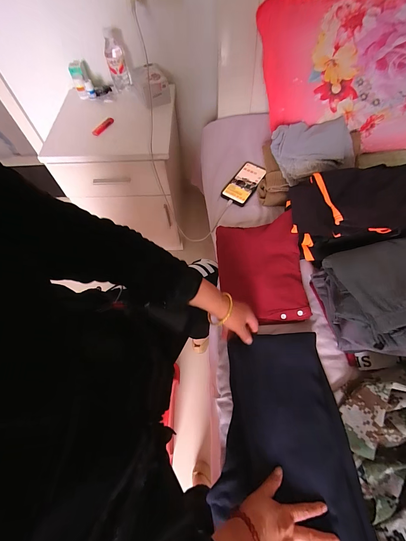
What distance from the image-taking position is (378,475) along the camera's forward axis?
41.4cm

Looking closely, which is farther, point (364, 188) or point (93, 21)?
point (93, 21)

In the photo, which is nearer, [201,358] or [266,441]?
[266,441]

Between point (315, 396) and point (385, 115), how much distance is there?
74.0 centimetres

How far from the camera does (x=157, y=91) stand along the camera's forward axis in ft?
2.755

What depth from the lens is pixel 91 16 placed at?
72.1 centimetres

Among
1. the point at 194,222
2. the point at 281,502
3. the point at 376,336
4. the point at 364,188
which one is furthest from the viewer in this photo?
the point at 194,222

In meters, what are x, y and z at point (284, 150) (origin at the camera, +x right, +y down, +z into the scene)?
(0.217, -0.321, 0.688)

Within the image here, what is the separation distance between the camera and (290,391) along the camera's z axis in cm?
48.0

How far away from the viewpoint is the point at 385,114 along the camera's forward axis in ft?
2.254

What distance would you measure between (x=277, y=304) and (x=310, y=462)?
0.282 meters

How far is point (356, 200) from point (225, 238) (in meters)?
0.292

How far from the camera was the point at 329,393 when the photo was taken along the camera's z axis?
49.1 cm

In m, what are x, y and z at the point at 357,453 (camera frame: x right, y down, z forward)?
(0.261, 0.310, 0.434)

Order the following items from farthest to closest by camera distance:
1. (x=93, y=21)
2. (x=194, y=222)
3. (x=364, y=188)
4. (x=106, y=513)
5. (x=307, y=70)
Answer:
(x=194, y=222) > (x=93, y=21) > (x=307, y=70) > (x=364, y=188) > (x=106, y=513)

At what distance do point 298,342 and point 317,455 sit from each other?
0.187 m

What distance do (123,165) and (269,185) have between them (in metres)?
0.444

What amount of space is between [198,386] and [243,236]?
626mm

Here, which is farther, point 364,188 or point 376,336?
point 364,188

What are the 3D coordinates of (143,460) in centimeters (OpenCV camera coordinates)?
(-9.2, 29.6, 39.9)

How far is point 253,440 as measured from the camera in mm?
446

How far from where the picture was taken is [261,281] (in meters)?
0.591

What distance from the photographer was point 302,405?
466 millimetres
